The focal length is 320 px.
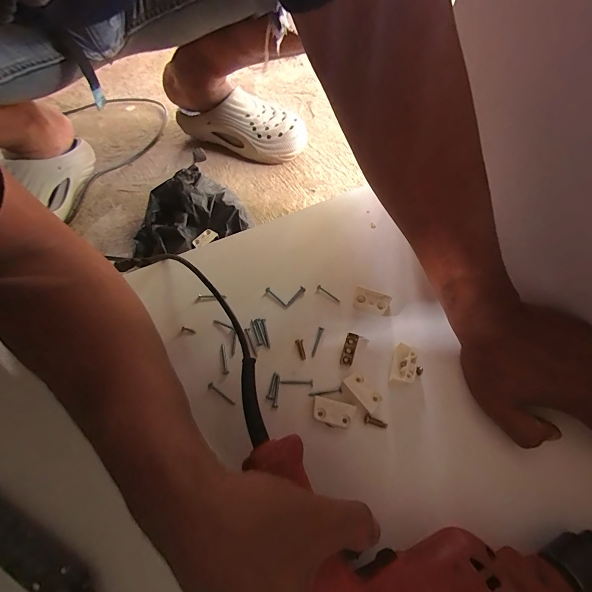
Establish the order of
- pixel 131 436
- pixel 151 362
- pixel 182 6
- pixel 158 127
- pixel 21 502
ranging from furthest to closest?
pixel 158 127 → pixel 182 6 → pixel 21 502 → pixel 151 362 → pixel 131 436

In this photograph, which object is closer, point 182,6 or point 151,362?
point 151,362

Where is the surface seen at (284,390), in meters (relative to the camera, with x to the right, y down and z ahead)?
(-0.011, 0.090, 0.304)

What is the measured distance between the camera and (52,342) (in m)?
0.236

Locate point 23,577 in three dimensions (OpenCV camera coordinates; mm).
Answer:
(-189, 195, 219)

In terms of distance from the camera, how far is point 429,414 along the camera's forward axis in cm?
29.4

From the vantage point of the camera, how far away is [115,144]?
707 millimetres

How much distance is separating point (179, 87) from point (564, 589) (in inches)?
31.38

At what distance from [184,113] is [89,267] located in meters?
0.517

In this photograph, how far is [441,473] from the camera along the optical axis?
26.9cm

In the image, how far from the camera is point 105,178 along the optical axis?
0.633 meters

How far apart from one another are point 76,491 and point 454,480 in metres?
0.322

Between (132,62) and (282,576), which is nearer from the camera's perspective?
(282,576)

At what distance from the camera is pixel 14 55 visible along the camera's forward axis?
352 millimetres

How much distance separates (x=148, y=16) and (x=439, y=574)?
632 millimetres

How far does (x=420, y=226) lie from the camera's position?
0.261 meters

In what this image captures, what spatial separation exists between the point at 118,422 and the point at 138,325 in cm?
8.3

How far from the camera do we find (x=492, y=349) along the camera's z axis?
0.277m

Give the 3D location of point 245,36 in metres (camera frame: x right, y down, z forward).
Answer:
(-0.070, -0.359, 0.438)

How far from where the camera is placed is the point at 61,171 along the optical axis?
555 millimetres

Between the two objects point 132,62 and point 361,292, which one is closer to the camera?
point 361,292

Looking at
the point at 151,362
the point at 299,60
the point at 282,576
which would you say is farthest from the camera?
the point at 299,60

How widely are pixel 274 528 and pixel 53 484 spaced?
22.0 cm
